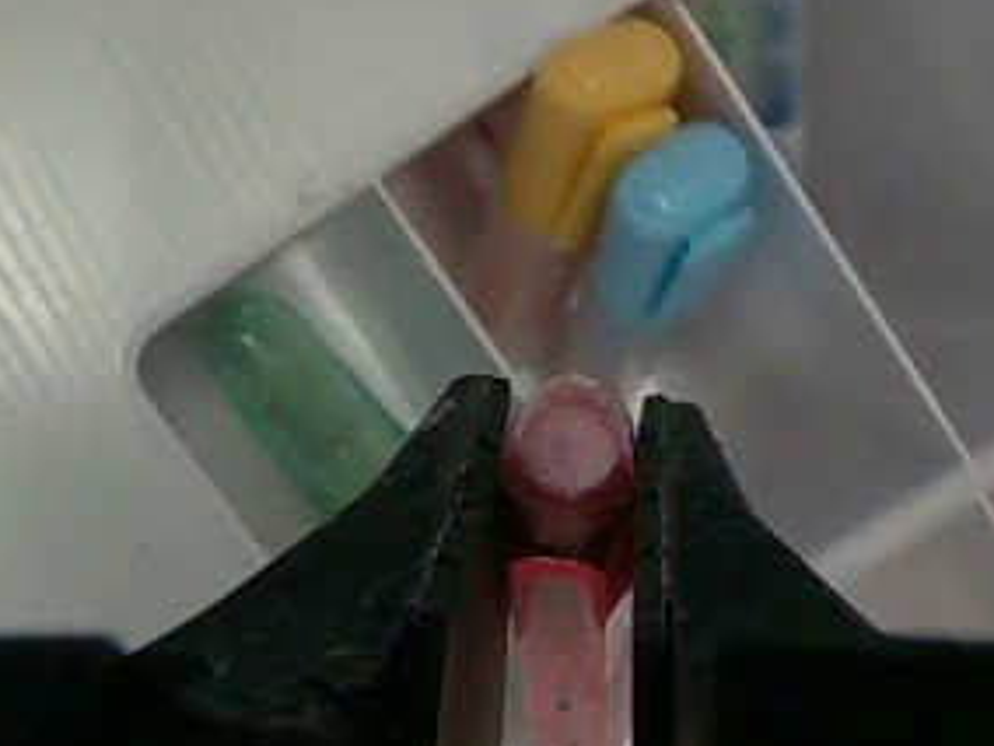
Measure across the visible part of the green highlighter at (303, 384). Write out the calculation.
Real size: about 2.2 cm
Opposite edges: (251, 426), (335, 359)
Size in the image = sqrt((335 - 251)^2 + (426 - 359)^2) = 107 px
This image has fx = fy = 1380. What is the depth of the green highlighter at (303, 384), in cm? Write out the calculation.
Distance from the camera = focal length * real size / size in the image = 1380 * 2.2 / 107 = 28.4 cm
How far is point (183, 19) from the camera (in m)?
0.295
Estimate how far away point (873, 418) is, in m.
0.236
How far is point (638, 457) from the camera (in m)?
0.121
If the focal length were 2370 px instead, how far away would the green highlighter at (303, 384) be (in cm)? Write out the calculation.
Distance from the camera = focal length * real size / size in the image = 2370 * 2.2 / 107 = 48.7 cm
